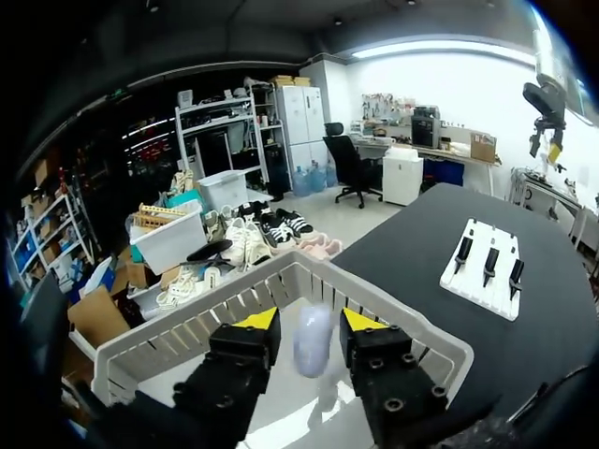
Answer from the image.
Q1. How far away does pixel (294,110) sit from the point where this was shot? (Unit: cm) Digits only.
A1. 280.7

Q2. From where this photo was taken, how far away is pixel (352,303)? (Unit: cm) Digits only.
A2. 20.0

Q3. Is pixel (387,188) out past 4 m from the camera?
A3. No.

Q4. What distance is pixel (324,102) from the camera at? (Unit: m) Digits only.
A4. 3.111

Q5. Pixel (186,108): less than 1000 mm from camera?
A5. No.

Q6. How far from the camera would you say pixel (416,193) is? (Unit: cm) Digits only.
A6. 218.9

